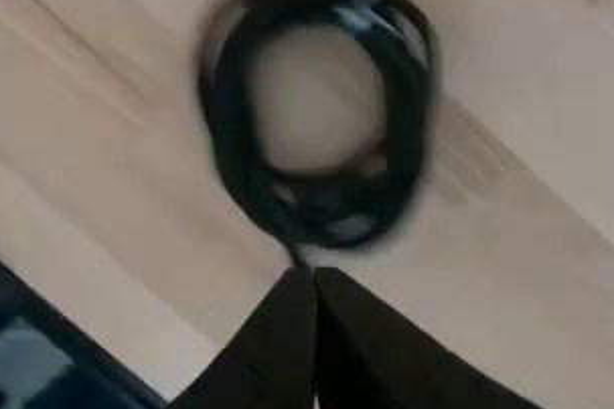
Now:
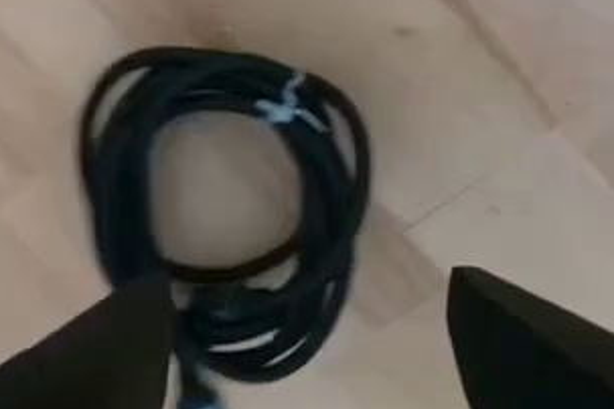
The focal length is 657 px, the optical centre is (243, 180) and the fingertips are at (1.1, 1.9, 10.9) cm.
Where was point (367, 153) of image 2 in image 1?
[434, 52]
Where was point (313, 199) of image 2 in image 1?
[393, 99]
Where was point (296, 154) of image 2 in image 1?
[376, 60]
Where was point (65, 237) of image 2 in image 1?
[193, 165]
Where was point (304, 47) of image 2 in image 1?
out of view
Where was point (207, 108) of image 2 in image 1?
[296, 28]
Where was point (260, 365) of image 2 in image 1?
[357, 243]
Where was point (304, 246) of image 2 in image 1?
[388, 141]
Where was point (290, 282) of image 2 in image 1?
[379, 173]
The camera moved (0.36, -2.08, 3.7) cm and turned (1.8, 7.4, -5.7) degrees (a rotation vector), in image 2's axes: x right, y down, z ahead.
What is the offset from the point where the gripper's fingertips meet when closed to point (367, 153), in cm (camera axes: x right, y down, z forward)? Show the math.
Match in image 1: (434, 52)
Lens distortion: small
With the camera's turn undone = (434, 52) rotated by (-1.8, -7.4, 5.7) degrees = (354, 91)
Shift in y = 91 − 153 = -62 px
Pixels from centre = 91 − 180 = -89 px
Depth = (focal length × move down − pixels from centre × move ahead) ÷ shift = (657 × (-2.08) − (-89) × 3.7) ÷ (-62) = (-1366.56 − (-329.3)) ÷ (-62) = -1037.26 ÷ (-62) = 16.7 cm
Right of the camera = (x − centre x) × depth ÷ focal length = (367 − 243) × 16.7 ÷ 657 = 3.2 cm
Down from the camera = (y − centre y) × depth ÷ focal length = (153 − 180) × 16.7 ÷ 657 = -0.7 cm
Offset = (right, down, depth) − fingertips = (3.2, -0.7, 16.7) − (1.1, 1.9, 10.9) = (2.1, -2.6, 5.8) cm
Would the fingertips close on that exact spot? no
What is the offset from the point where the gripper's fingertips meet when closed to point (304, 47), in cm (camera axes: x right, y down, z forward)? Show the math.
Match in image 1: out of view, so can't triangulate
Estimated depth ≈ 16.1 cm
Right of the camera = (x − centre x) × depth ÷ focal length = (304 − 243) × 16.1 ÷ 657 = 1.5 cm
Down from the camera = (y − centre y) × depth ÷ focal length = (47 − 180) × 16.1 ÷ 657 = -3.3 cm
Offset = (right, down, depth) − fingertips = (1.5, -3.3, 16.1) − (1.1, 1.9, 10.9) = (0.4, -5.2, 5.2) cm
Would the fingertips close on that exact spot? no
